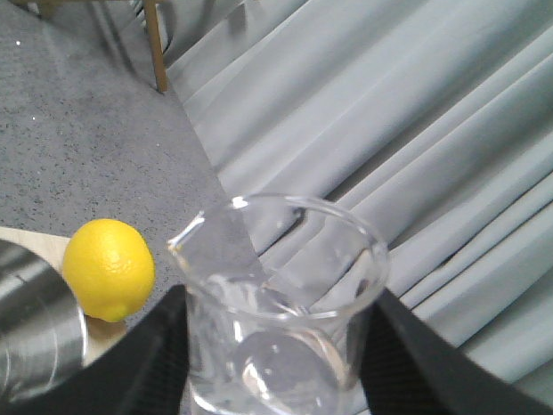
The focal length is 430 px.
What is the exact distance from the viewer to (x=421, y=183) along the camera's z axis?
582 millimetres

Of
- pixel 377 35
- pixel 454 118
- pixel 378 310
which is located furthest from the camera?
pixel 377 35

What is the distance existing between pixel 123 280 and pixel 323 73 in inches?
21.34

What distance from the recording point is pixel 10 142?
17.02 inches

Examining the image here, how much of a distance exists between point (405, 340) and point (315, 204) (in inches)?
1.50

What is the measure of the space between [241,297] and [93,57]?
707 millimetres

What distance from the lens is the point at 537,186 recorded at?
0.510 m

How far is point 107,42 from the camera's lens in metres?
0.788

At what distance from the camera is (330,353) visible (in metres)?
0.076

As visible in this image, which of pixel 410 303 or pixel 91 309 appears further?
pixel 410 303

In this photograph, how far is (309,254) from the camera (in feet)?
0.380

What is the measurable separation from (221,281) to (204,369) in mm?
30

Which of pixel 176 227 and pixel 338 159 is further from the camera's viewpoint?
pixel 338 159

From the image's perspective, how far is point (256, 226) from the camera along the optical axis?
112mm

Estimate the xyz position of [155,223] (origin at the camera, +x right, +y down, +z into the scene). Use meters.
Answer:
(-0.149, 0.019, 0.540)

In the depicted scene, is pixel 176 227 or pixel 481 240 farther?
pixel 176 227

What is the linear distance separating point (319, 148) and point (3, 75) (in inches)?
16.62

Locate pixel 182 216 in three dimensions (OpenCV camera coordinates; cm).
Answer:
(-12.9, 1.3, 59.9)

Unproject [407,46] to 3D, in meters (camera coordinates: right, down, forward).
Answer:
(0.203, -0.249, 0.671)

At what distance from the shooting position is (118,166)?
557 millimetres

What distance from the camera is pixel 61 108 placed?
541mm

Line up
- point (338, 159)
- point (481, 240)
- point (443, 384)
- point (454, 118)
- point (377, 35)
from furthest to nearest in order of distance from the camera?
point (377, 35)
point (338, 159)
point (454, 118)
point (481, 240)
point (443, 384)

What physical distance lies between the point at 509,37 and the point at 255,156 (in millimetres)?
424
